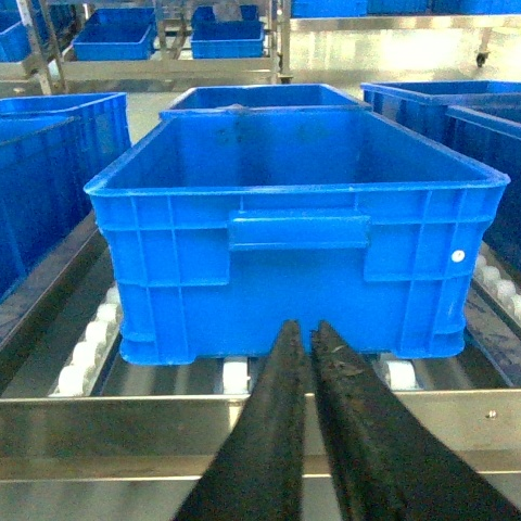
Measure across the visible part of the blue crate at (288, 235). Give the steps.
Actual size ≈ 29.2 cm
Opposite edges: (108, 240), (483, 231)
Size in pixels = √((483 − 108)² + (240 − 231)²) = 375 px
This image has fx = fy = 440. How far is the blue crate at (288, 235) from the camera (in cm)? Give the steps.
Depth = focal length × actual size ÷ size in pixels = 440 × 29.2 ÷ 375 = 34.3 cm
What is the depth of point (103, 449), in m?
0.358
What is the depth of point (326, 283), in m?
0.354
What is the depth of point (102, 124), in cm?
92.4
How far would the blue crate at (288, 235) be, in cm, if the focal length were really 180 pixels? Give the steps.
Depth = focal length × actual size ÷ size in pixels = 180 × 29.2 ÷ 375 = 14.0 cm
